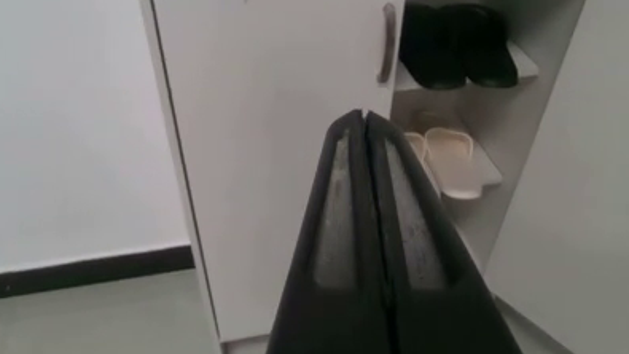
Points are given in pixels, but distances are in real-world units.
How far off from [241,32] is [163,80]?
91 millimetres

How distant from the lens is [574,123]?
0.698 m

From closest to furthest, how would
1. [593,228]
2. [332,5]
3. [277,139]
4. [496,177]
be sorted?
1. [332,5]
2. [277,139]
3. [593,228]
4. [496,177]

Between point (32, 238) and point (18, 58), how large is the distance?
1.328 feet

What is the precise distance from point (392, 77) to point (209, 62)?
21.1 centimetres

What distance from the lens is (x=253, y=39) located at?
518 mm

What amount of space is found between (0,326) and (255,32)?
92.2 cm

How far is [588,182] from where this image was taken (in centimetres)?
72.2

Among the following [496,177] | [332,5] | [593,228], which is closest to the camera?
[332,5]

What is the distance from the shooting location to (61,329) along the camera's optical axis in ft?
3.528

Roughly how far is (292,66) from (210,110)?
101 mm

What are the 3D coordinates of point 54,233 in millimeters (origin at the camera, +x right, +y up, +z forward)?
(-515, -111, 1038)

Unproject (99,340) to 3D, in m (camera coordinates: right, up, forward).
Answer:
(-0.433, -0.328, 1.062)

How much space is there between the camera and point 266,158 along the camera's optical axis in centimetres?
63.3

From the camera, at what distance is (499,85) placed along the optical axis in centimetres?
70.3

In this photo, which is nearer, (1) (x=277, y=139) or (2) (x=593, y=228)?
(1) (x=277, y=139)

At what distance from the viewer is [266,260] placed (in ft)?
2.521

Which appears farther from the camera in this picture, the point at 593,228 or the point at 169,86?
the point at 593,228

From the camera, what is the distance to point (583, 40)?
63.5 cm

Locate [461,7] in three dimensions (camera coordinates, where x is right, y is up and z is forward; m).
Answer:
(0.233, 0.270, 0.808)

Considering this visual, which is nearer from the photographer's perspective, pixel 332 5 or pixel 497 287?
pixel 332 5

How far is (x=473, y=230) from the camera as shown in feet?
3.341

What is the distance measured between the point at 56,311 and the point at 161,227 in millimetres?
284
